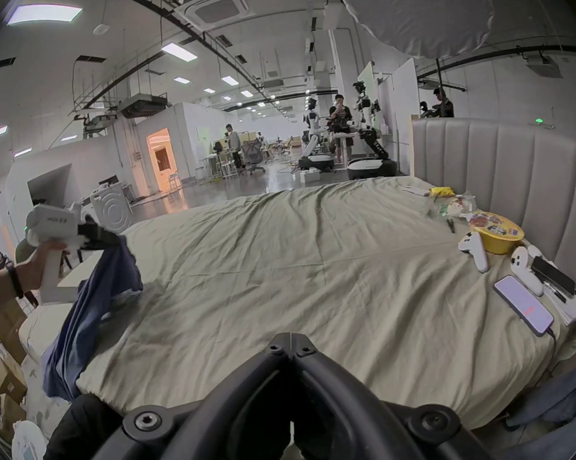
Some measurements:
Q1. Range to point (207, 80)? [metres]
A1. Somewhere near 6.050 metres.

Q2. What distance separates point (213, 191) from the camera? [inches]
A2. Maybe 184.7 inches.

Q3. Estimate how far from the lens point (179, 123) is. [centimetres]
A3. The camera is 610.6 centimetres from point (179, 123).

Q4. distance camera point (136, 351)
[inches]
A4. It's 11.5 inches away.

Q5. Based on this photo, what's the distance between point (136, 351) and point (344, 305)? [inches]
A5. That's roughly 16.6 inches.

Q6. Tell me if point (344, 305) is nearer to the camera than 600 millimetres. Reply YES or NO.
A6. YES

